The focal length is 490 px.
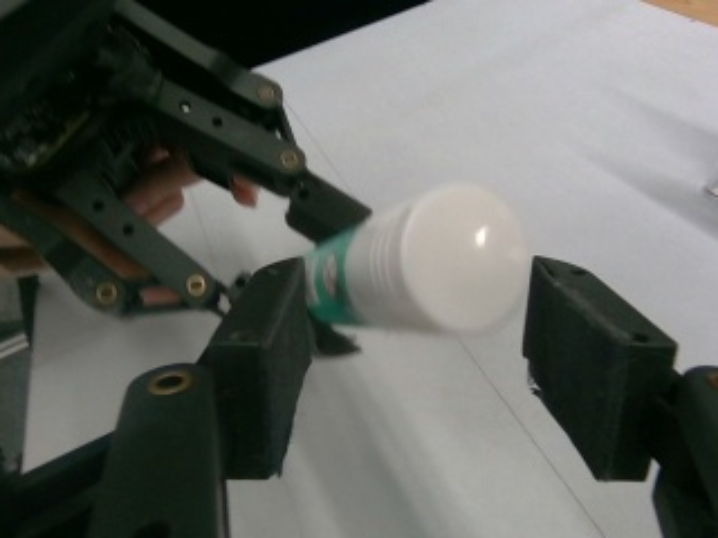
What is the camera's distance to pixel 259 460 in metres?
0.073

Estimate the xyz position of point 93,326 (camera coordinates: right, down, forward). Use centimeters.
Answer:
(-14.6, 3.1, 27.1)

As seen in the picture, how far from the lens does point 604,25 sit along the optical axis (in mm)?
377

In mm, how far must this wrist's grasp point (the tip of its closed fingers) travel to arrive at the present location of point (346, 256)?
18

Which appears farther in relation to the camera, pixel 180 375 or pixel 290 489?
pixel 290 489

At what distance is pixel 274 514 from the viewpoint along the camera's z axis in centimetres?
18.5

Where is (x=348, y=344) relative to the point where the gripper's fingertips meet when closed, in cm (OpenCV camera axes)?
(-1.5, 1.6, 3.0)

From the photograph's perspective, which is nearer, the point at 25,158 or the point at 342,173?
the point at 25,158

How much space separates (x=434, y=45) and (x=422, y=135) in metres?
0.130

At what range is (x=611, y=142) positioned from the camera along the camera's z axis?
0.284 meters

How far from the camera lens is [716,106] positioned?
286mm

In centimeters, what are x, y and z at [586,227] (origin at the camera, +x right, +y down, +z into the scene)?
(11.6, -2.1, 24.5)

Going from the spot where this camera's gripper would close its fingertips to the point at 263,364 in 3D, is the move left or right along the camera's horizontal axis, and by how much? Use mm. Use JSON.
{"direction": "left", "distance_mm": 26}

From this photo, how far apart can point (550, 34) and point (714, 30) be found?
0.113 metres

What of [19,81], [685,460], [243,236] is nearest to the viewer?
[685,460]

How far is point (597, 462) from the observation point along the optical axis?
7.4 centimetres

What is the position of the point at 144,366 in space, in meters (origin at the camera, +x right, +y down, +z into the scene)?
(-0.106, 0.049, 0.246)

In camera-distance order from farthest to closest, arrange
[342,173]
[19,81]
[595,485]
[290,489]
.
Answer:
1. [342,173]
2. [290,489]
3. [595,485]
4. [19,81]

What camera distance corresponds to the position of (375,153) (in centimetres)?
32.5

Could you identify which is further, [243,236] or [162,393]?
[243,236]

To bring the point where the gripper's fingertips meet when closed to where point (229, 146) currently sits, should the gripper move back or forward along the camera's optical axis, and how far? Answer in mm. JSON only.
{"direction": "forward", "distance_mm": 36}

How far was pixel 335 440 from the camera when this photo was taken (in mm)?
199

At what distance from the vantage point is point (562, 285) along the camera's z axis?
0.084 meters

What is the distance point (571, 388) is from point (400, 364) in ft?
0.452

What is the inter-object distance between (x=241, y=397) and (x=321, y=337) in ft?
0.219

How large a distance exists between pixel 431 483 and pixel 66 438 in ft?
0.552

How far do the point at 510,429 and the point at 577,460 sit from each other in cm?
2.6
